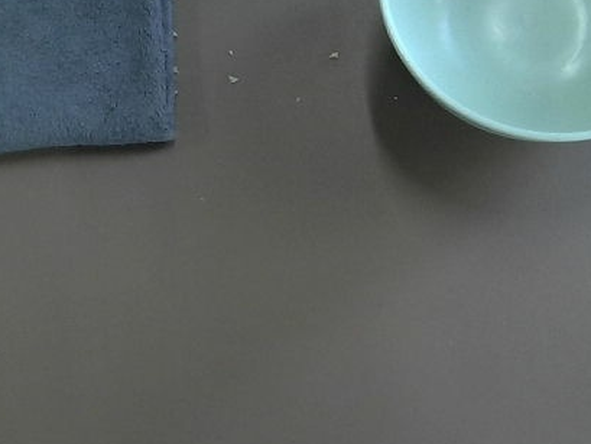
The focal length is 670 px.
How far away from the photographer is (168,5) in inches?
12.72

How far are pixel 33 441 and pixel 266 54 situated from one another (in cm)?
21.3

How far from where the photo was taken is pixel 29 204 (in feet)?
1.074

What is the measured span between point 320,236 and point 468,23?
0.384ft

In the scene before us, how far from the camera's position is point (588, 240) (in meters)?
0.294

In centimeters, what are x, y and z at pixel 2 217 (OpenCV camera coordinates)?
(-14.3, -0.2, 32.9)

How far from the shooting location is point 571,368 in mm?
291

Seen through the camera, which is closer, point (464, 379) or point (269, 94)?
point (464, 379)

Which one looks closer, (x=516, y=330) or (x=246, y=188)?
(x=516, y=330)

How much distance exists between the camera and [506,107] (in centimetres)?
27.8

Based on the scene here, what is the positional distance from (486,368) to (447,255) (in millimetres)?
52

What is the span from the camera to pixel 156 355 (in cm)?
31.4

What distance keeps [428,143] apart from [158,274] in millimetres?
140

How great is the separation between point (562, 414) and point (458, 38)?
17.1 centimetres

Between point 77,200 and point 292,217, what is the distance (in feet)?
0.345

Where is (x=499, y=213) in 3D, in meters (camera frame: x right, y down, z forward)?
(0.092, -0.004, 0.300)

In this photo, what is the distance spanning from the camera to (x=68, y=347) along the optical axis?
0.319 metres

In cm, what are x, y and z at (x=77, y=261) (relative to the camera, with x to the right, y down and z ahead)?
(-10.4, 1.9, 32.2)

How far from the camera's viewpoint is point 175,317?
314mm

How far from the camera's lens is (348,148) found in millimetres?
311
